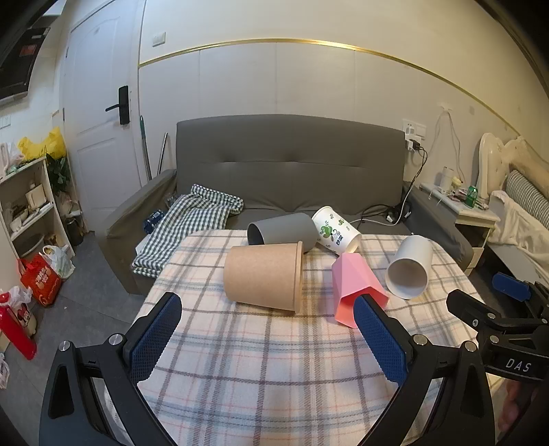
1. Say the depth of pixel x=337, y=102. Report lengths in mm.
Roughly 842 millimeters.
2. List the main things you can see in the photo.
A grey sofa, a table with a plaid cloth and several cup-like objects, a white door, a shelf, a small side table and black gripper fingers are in view.
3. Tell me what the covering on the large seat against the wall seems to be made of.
It seems to be made of leather or a leather-like material.
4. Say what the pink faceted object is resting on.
On the plaid tablecloth
5. Please tell me whether the checked cloth near x=185, y=226 or the pink faceted cup near x=354, y=284 is farther from the camera.
The checked cloth.
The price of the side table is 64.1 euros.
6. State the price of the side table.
The side table's price is 64.1 euros.
7. the white printed paper cup near x=334, y=233 further than 700 millimeters from cam
Nope.
